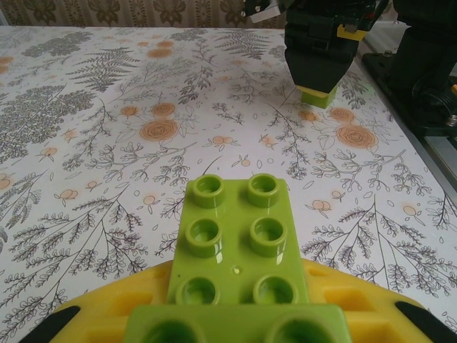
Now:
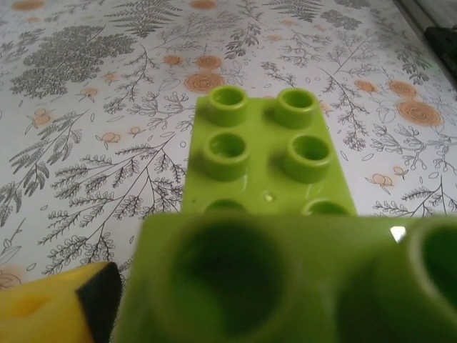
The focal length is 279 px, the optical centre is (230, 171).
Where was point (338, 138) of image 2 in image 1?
[282, 170]
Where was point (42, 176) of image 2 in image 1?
[0, 241]
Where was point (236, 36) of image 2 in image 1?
[190, 81]
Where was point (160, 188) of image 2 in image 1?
[114, 238]
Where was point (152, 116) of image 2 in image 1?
[108, 168]
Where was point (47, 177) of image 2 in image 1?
[5, 241]
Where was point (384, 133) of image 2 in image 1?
[324, 159]
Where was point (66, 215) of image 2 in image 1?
[22, 277]
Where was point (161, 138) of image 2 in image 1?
[116, 190]
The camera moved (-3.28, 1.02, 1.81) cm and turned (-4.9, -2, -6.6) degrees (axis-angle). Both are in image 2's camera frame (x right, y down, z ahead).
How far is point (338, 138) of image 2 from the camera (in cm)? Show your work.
In image 1: (282, 170)
Lens distortion: small
Without the rotation = (282, 170) rotated by (4.9, 2, 6.6) degrees = (293, 153)
Disparity in x = 293 - 338 = -45 px
Pixels from centre = 293 - 230 = 63 px
Depth = (focal length · move right - pixels from centre · move ahead) / disparity = (279 · (-3.28) - 63 · 1.81) / (-45) = (-915.12 - 114.03) / (-45) = -1029.15 / (-45) = 22.9 cm
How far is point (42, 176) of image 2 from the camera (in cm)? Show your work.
In image 1: (0, 241)
Lens distortion: small
Without the rotation = (0, 241) rotated by (4.9, 2, 6.6) degrees = (14, 190)
Disparity in x = 14 - 42 = -28 px
Pixels from centre = 14 - 230 = -216 px
Depth = (focal length · move right - pixels from centre · move ahead) / disparity = (279 · (-3.28) - (-216) · 1.81) / (-28) = (-915.12 - (-390.96)) / (-28) = -524.16 / (-28) = 18.7 cm
